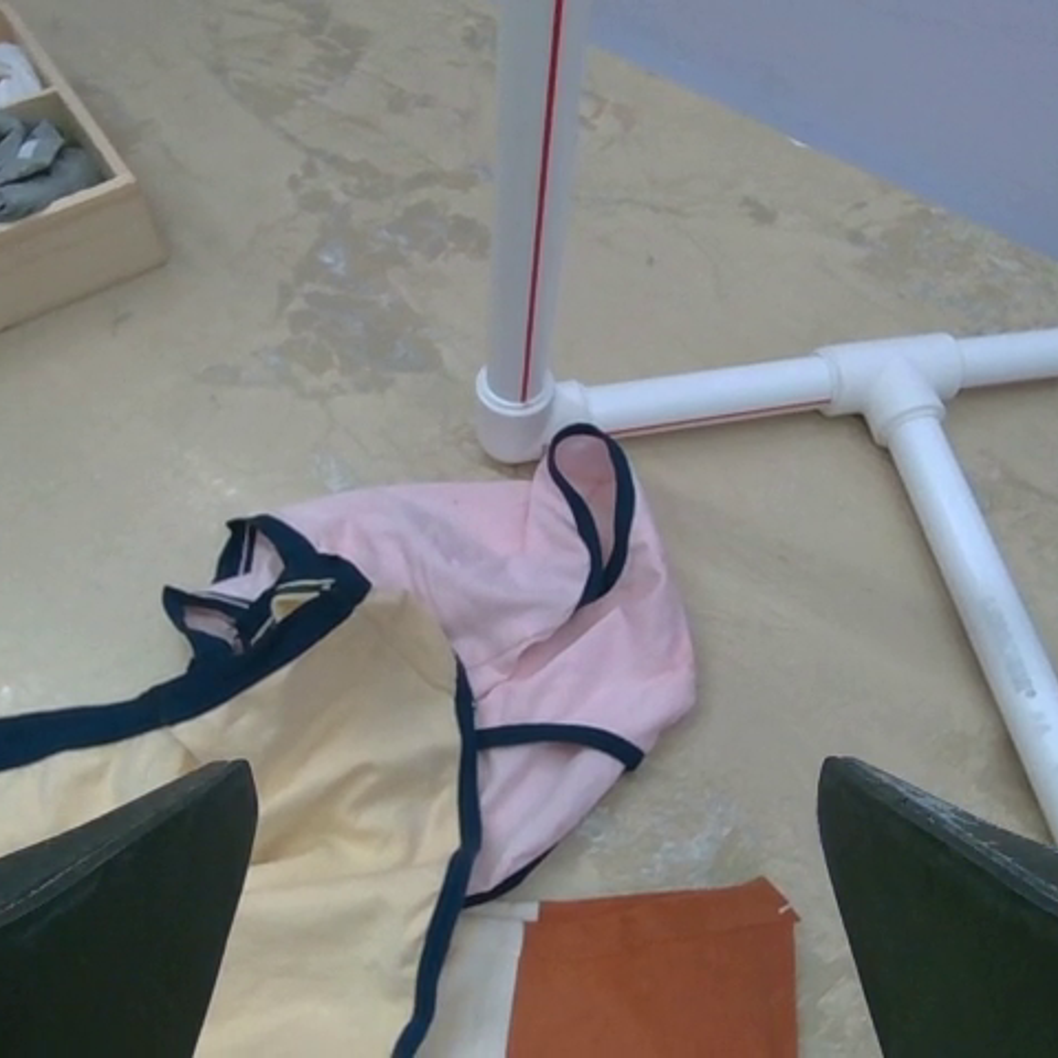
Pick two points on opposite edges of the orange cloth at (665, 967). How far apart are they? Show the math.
Real span ≈ 9.7 cm
Opposite edges: (519, 967), (794, 967)
Span in pixels = 794 - 519 = 275 px
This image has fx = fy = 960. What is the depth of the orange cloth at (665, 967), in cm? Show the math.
Depth = focal length * real span / span in pixels = 960 * 9.7 / 275 = 33.9 cm
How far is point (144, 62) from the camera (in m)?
0.560
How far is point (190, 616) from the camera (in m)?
0.381
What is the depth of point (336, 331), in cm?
47.4
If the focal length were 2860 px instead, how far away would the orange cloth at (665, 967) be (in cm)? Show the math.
Depth = focal length * real span / span in pixels = 2860 * 9.7 / 275 = 100.9 cm
